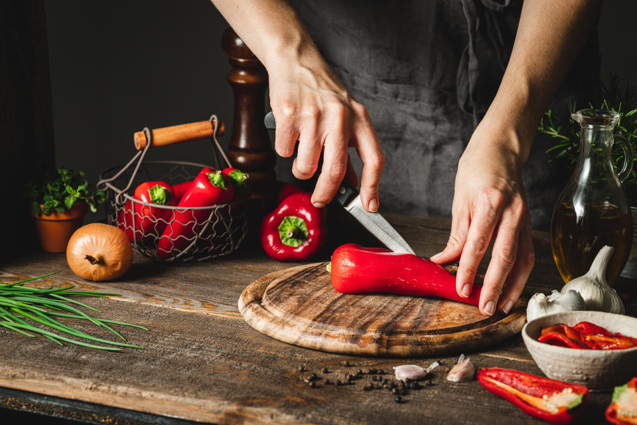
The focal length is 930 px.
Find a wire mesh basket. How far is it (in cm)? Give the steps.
Pixel: (172, 220)
Edges: (104, 171), (238, 246)
Size in pixels = √((238 - 104)² + (246 - 171)²) = 154 px
Actual size ≈ 19.1 cm
Depth = focal length · actual size / size in pixels = 930 · 19.1 / 154 = 115.3 cm
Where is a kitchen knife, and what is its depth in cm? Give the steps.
Pixel: (360, 212)
Edges: (266, 117), (415, 253)
Size in pixels = √((415 - 266)² + (253 - 117)²) = 202 px
Actual size ≈ 23.3 cm
Depth = focal length · actual size / size in pixels = 930 · 23.3 / 202 = 107.3 cm
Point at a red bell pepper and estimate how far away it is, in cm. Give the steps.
Pixel: (393, 274)
Edges: (330, 263), (480, 289)
Size in pixels = √((480 - 330)² + (289 - 263)²) = 152 px
Actual size ≈ 16.8 cm
Depth = focal length · actual size / size in pixels = 930 · 16.8 / 152 = 102.8 cm
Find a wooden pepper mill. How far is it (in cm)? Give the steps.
Pixel: (249, 123)
Edges: (229, 28), (257, 227)
Size in pixels = √((257 - 229)² + (227 - 28)²) = 201 px
Actual size ≈ 26.9 cm
Depth = focal length · actual size / size in pixels = 930 · 26.9 / 201 = 124.5 cm
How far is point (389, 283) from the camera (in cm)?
102.0
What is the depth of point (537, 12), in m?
1.109
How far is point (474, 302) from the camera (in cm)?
100.3
